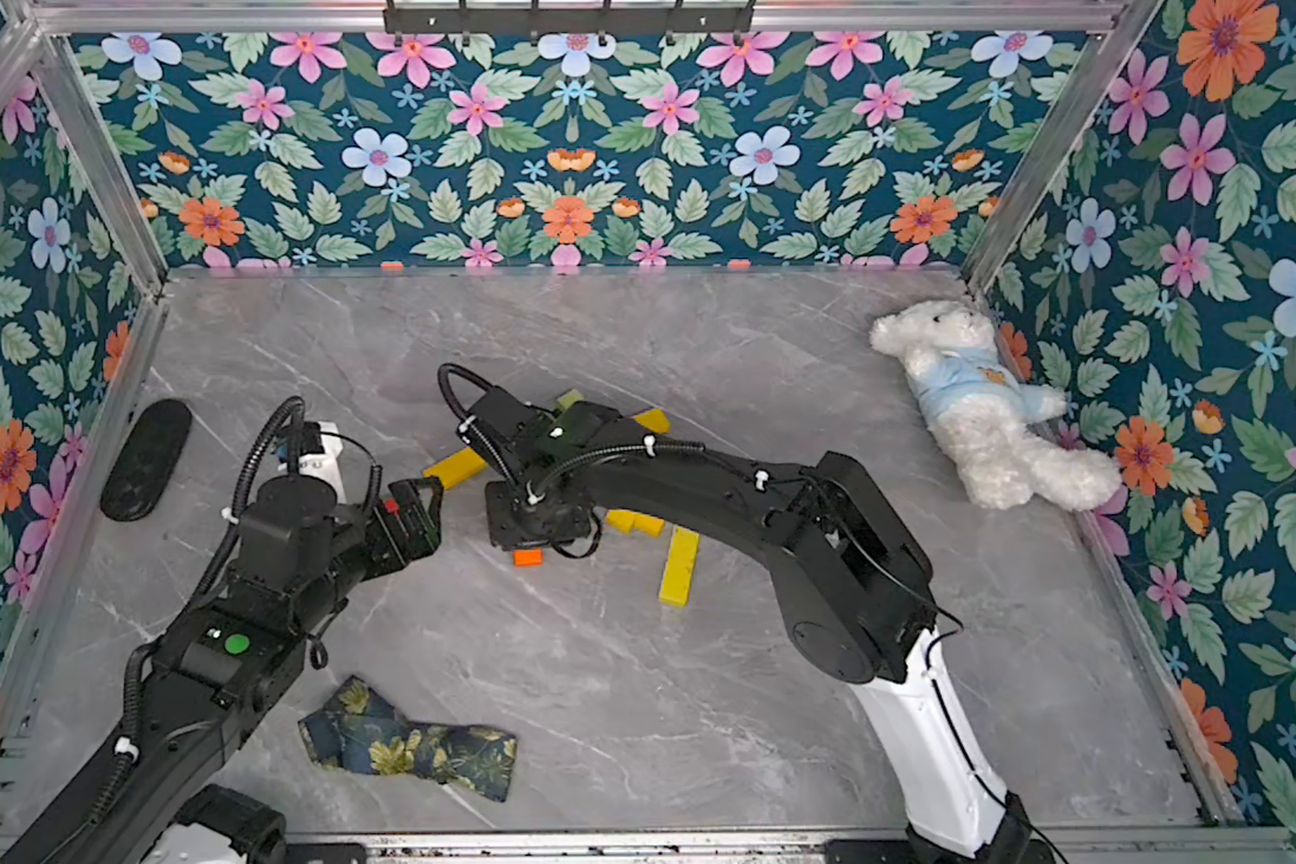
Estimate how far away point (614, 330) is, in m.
1.174
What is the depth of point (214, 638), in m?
0.582
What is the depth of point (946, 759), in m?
0.608
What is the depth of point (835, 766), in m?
0.817
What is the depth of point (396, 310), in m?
1.188
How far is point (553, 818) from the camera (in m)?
0.796
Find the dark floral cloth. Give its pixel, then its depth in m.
(357, 728), 0.807 m
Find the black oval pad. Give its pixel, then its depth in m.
(155, 434), 1.019 m
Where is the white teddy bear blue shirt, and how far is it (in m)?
(983, 416), 0.964 m
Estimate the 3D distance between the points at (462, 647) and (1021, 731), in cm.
55.3
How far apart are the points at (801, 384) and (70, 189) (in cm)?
95.3
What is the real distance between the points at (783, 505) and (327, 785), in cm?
52.8
